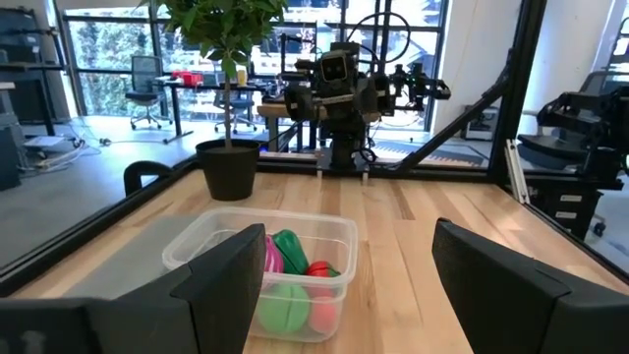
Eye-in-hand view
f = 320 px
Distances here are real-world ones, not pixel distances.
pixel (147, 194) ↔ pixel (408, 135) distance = 3.742m
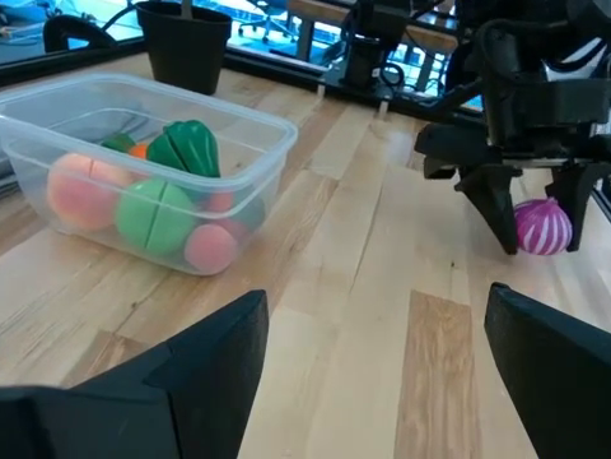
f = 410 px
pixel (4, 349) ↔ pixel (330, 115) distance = 0.496m
